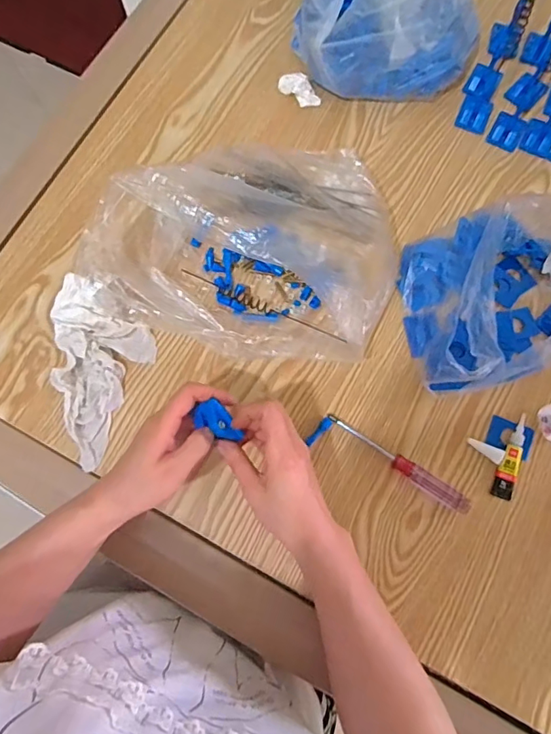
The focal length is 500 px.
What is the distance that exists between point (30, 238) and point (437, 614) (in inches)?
22.06

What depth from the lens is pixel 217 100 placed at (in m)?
0.597

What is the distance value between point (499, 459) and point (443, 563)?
0.364 feet

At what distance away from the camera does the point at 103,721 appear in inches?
11.66

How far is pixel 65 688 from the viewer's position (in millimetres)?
305

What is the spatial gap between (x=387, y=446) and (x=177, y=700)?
27.5cm

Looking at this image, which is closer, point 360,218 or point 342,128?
point 360,218

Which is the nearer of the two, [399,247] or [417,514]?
[417,514]

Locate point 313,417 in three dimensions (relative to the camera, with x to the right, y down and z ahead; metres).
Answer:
(0.038, 0.050, 0.500)

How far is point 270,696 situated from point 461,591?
0.633 ft

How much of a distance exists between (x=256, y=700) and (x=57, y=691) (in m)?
0.184

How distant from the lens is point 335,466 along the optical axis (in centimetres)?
48.9

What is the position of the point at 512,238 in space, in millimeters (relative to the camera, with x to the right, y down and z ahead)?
(236, -127, 499)

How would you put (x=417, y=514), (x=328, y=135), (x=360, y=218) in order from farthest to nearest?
(x=328, y=135)
(x=360, y=218)
(x=417, y=514)

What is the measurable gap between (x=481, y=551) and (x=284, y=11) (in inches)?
26.29

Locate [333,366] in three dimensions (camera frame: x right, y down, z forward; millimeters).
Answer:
(59, 0, 513)

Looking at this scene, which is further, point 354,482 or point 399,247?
point 399,247

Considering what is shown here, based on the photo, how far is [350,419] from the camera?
50.0 cm

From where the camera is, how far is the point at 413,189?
56.6cm

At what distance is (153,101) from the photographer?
1.963 feet

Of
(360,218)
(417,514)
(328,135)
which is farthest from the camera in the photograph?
(328,135)

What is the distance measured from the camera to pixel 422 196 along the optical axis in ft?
1.849

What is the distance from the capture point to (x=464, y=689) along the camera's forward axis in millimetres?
445
